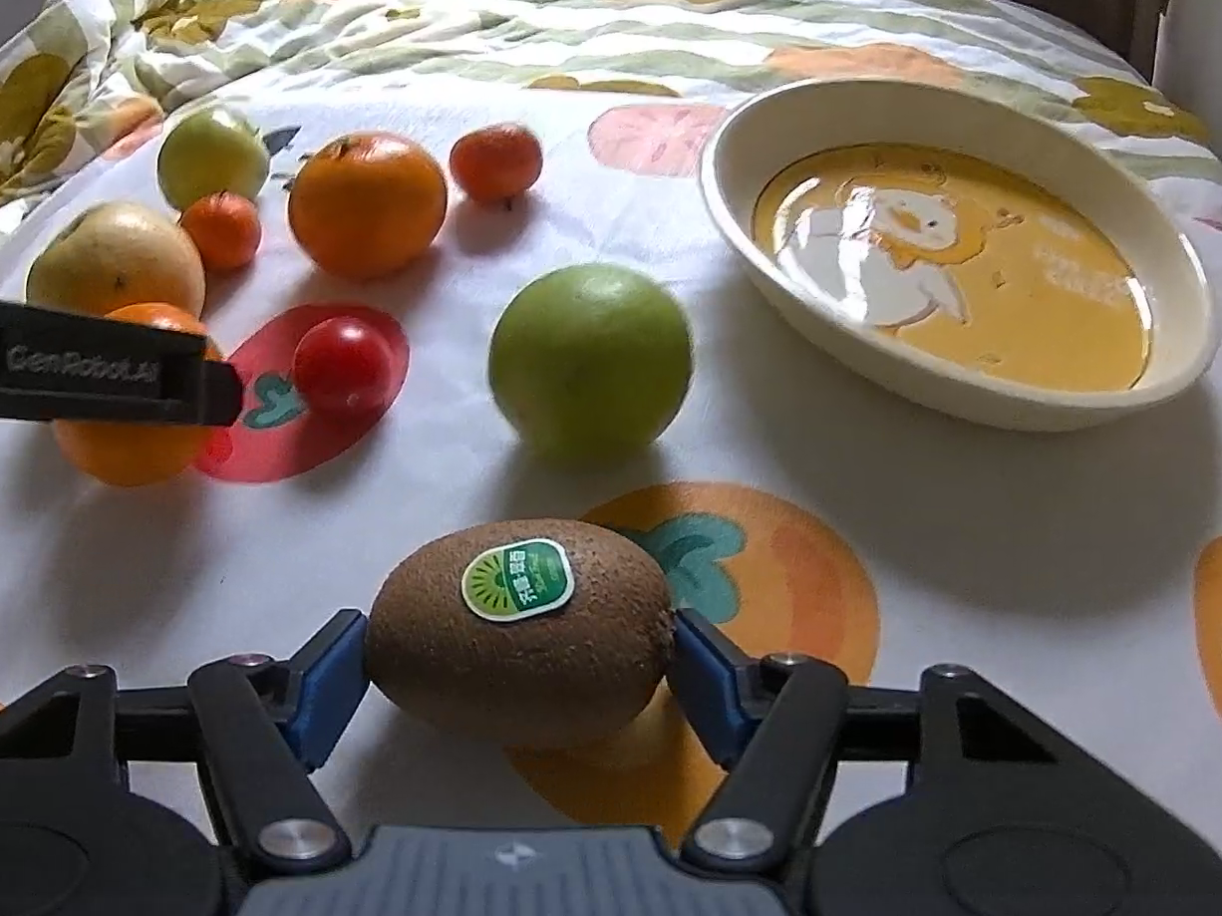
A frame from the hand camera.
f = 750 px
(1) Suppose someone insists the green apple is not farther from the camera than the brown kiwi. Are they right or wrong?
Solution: wrong
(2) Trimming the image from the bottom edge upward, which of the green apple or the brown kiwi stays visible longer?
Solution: the green apple
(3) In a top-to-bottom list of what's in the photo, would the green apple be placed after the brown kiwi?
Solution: no
